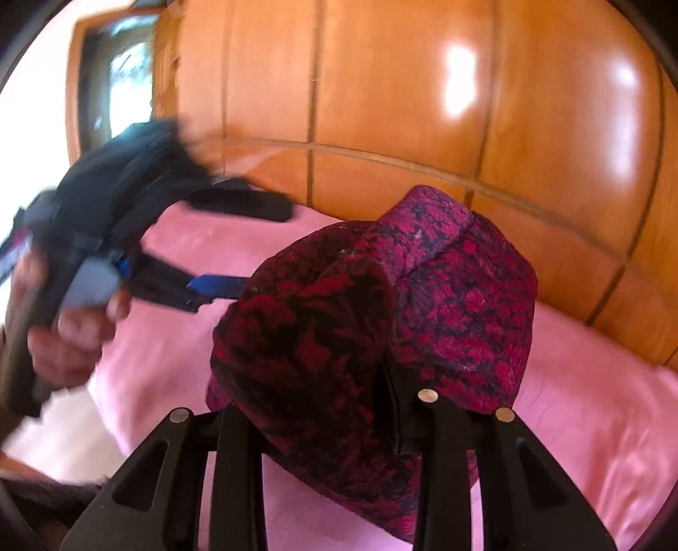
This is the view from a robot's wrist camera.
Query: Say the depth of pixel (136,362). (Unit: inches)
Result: ~8.8 inches
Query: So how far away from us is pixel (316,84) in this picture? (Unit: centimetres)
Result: ~46.3 centimetres
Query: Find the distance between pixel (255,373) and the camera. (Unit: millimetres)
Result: ~64 millimetres
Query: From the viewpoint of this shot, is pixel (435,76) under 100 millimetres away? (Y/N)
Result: N
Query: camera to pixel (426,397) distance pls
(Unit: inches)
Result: ~2.9 inches
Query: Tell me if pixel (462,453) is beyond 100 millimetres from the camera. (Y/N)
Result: N
